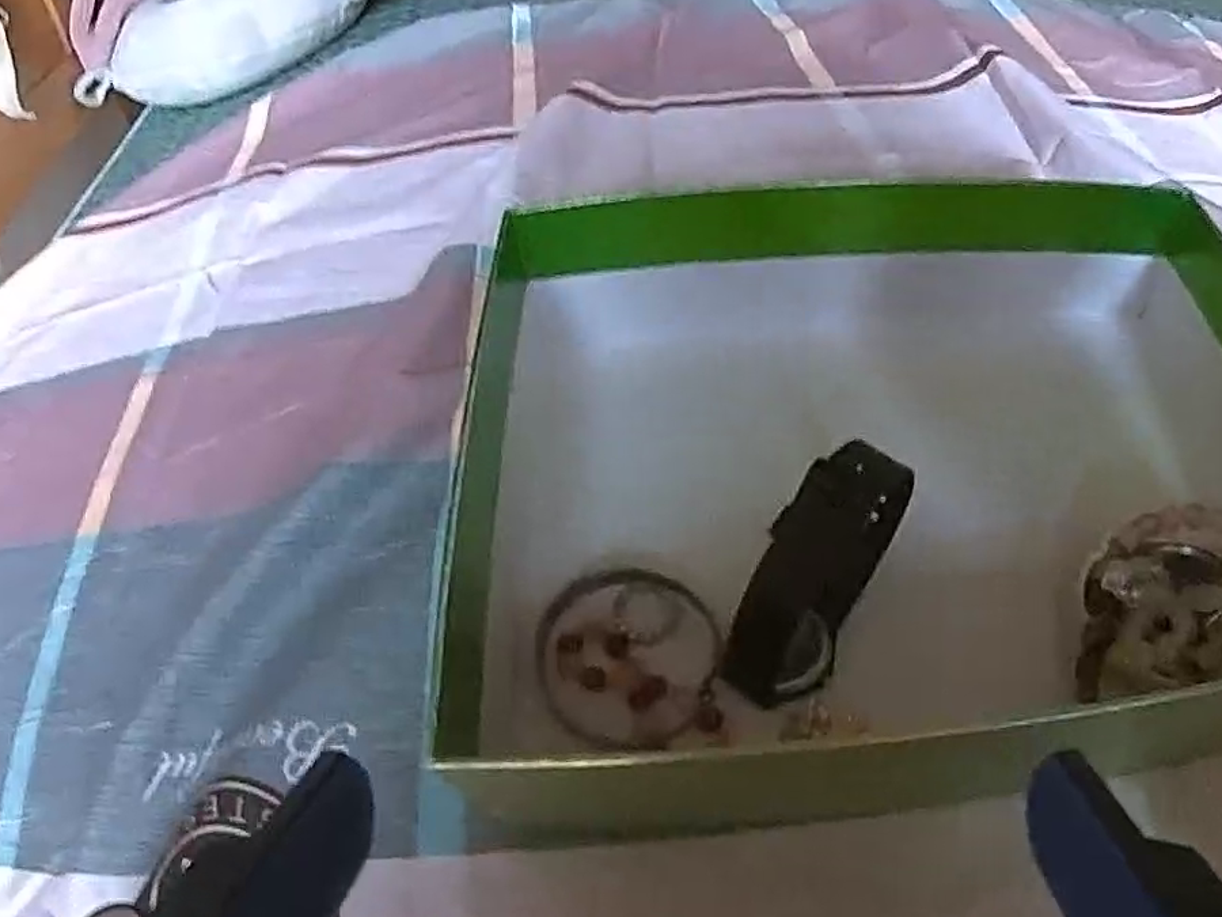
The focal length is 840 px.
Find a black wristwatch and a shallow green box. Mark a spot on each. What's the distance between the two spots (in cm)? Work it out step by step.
Black wristwatch: pixel (820, 571), depth ≈ 21.6 cm
Shallow green box: pixel (834, 218), depth ≈ 29.2 cm
Offset across the image ≈ 12.6 cm
Depth offset = 29.2 - 21.6 = 7.6 cm
Straight-line distance = √(offset across the image² + depth offset²) = √(12.6² + 7.6²) = 14.7 cm
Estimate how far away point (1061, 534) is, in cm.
27.7
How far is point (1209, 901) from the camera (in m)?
0.072
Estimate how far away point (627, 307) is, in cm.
32.2
